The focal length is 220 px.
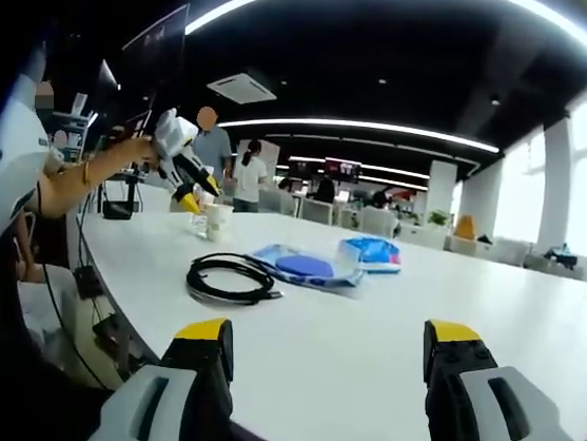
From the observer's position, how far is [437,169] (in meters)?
4.170

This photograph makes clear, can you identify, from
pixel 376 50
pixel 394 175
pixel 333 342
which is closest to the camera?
pixel 333 342

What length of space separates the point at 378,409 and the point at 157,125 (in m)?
0.495

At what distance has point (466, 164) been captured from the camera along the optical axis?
3879mm

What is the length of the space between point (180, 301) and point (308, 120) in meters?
4.330

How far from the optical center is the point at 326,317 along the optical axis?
26.0 cm

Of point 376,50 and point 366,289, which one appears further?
point 376,50

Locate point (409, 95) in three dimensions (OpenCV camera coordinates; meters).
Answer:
(1.719, -1.961, 2.696)

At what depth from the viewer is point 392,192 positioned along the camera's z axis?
4631mm

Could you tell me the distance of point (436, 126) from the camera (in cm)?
321.6

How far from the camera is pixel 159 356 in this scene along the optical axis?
5.29 inches

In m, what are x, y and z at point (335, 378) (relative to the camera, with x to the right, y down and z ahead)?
(0.031, 0.133, 0.151)

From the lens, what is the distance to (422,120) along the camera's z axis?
3.256 meters

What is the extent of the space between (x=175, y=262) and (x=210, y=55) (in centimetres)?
346.6

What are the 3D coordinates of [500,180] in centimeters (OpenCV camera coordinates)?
(348.3, -71.6, 252.6)

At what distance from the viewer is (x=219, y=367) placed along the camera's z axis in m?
0.073

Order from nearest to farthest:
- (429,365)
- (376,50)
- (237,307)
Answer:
(429,365) < (237,307) < (376,50)

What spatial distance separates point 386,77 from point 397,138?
6.386ft

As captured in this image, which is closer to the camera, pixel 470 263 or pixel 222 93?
pixel 470 263

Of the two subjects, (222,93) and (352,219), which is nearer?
(352,219)

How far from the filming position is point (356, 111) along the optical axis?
3633 mm

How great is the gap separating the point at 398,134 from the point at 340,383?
492.5 cm

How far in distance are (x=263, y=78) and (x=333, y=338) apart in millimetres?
3806
